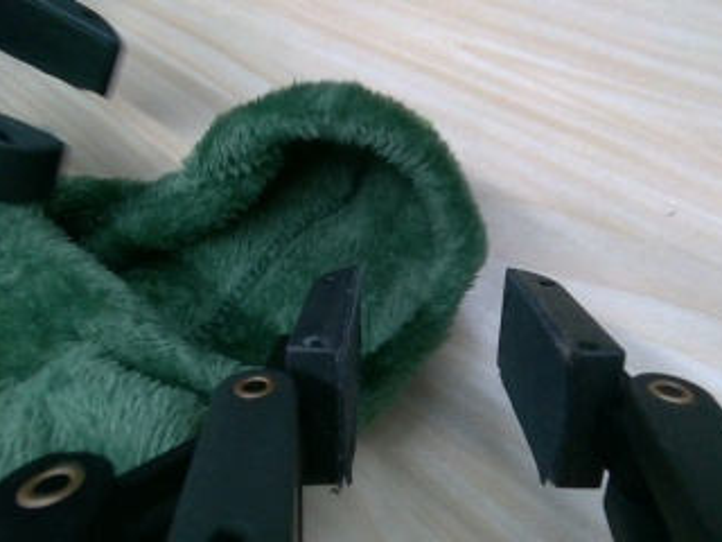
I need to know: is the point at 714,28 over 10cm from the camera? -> Yes
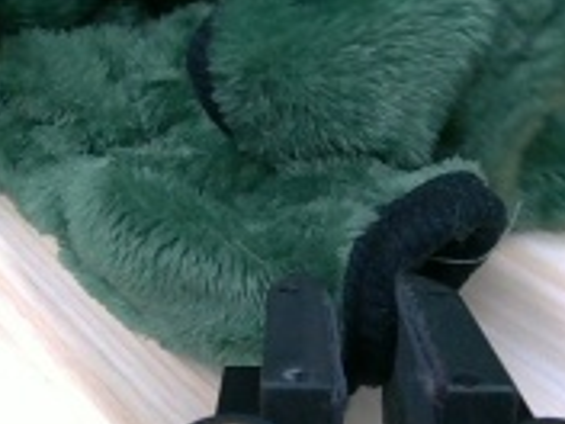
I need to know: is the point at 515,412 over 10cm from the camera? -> No
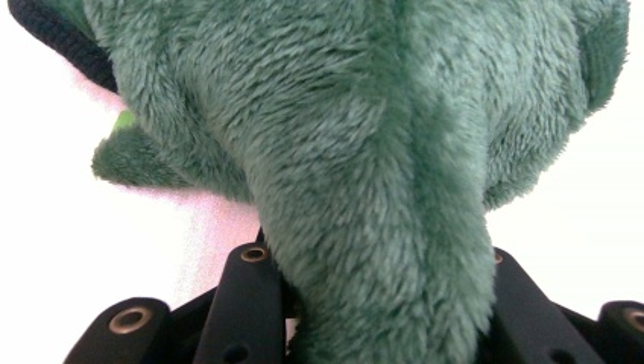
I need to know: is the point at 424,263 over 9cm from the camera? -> No
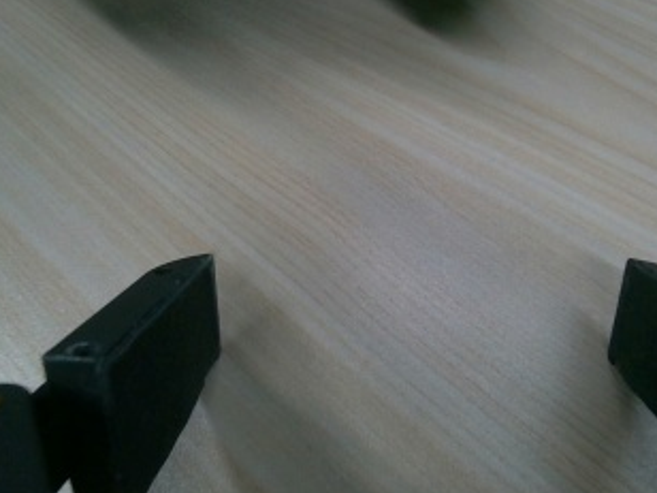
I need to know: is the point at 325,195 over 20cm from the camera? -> No
